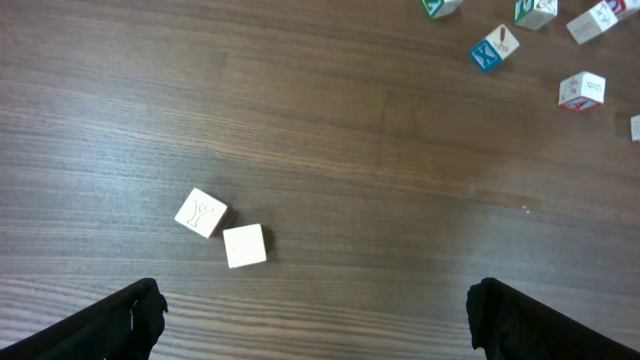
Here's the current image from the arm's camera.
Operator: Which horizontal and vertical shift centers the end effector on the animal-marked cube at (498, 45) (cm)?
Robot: 18.4 centimeters to the right, 5.2 centimeters up.
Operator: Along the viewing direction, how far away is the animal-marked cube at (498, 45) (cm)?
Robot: 33.3 centimeters.
